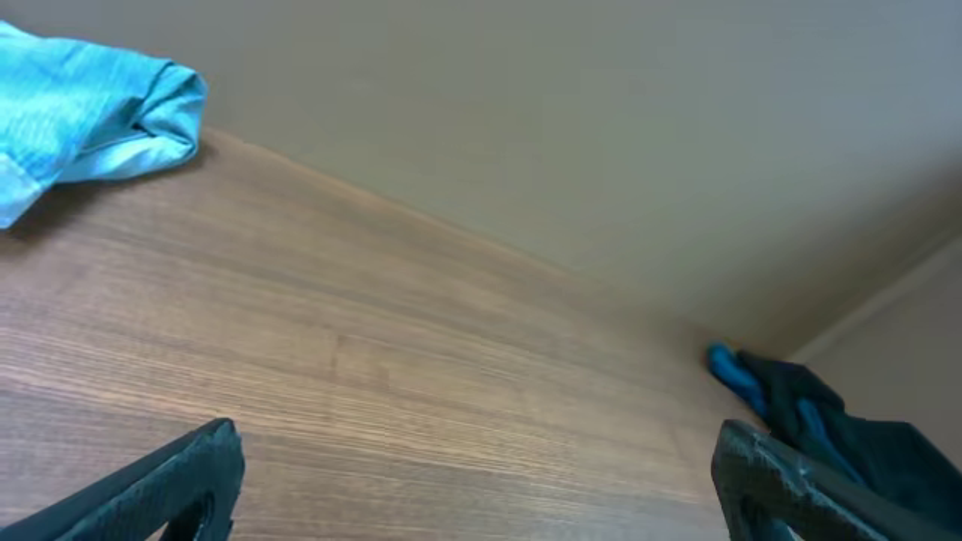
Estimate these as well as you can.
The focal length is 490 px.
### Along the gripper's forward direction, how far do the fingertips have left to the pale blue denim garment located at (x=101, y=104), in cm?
30.5 cm.

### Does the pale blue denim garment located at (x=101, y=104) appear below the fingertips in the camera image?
No.

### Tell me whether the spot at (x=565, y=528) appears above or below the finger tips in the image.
Below.

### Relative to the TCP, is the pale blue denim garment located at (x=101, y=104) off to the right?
No.

